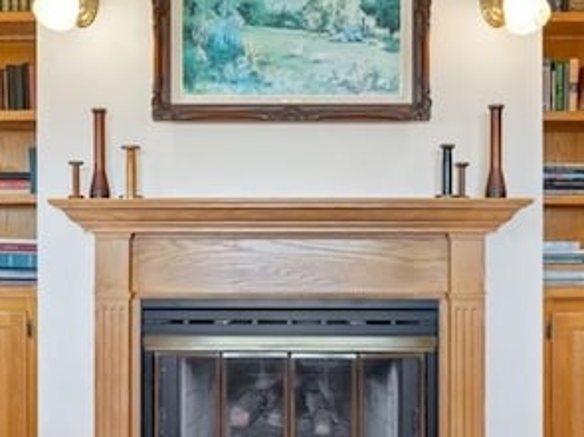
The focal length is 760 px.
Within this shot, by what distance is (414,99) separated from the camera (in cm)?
269

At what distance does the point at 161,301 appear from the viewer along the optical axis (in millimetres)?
2646

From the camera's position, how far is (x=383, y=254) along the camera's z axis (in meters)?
2.61

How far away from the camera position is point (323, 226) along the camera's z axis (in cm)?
255

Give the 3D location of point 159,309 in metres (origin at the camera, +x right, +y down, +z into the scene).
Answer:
(-0.46, 0.32, 2.65)

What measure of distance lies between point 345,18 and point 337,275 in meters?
0.91

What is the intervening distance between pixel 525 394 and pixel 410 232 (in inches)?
28.7

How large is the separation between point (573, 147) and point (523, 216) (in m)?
0.79

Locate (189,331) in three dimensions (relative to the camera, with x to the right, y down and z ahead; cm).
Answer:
(-36, 39, 265)

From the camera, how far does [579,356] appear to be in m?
2.82

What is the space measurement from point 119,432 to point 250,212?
2.90ft

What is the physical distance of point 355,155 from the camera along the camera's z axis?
8.88 ft

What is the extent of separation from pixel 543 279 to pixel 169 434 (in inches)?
58.2

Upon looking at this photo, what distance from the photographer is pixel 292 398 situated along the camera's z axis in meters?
2.68

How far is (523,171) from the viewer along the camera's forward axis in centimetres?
271

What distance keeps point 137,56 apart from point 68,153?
425mm

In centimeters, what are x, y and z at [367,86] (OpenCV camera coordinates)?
(26, -47, 270)

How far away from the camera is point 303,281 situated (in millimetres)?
2611
